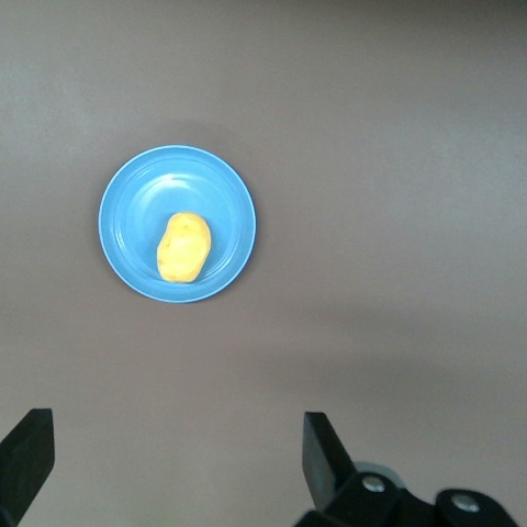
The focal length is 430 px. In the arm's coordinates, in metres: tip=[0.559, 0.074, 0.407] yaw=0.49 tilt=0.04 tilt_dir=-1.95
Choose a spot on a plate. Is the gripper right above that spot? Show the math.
Plate: at (169, 180)
Where the gripper would land: (208, 268)
Error right in the picture ~ -0.048 m
Error up in the picture ~ 0.113 m
Picture right, in the arm's axes = (cos(yaw), sin(yaw)) = (cos(0.49), sin(0.49)) = (0.882, 0.471)
Picture up, in the arm's axes = (-sin(yaw), cos(yaw)) = (-0.471, 0.882)
Move = error right * picture right + error up * picture up = -0.048 * (0.882, 0.471) + 0.113 * (-0.471, 0.882) = (-0.096, 0.077) m
Goal = tip + move = (0.559, 0.074) + (-0.096, 0.077) = (0.463, 0.151) m
Length of the move = sqrt((-0.096)**2 + 0.077**2) = 0.123 m
Lined up (within 0.02 m)? 0.123 >= 0.02, so no
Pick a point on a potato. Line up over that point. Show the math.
Potato: at (183, 246)
Where the gripper would land: (208, 268)
Error right in the picture ~ -0.028 m
Error up in the picture ~ 0.032 m
Picture right, in the arm's axes = (cos(yaw), sin(yaw)) = (cos(0.49), sin(0.49)) = (0.882, 0.471)
Picture up, in the arm's axes = (-sin(yaw), cos(yaw)) = (-0.471, 0.882)
Move = error right * picture right + error up * picture up = -0.028 * (0.882, 0.471) + 0.032 * (-0.471, 0.882) = (-0.040, 0.015) m
Goal = tip + move = (0.559, 0.074) + (-0.040, 0.015) = (0.519, 0.089) m
Length of the move = sqrt((-0.040)**2 + 0.015**2) = 0.043 m
Lined up to begin with (within 0.02 m)? 0.043 >= 0.02, so no
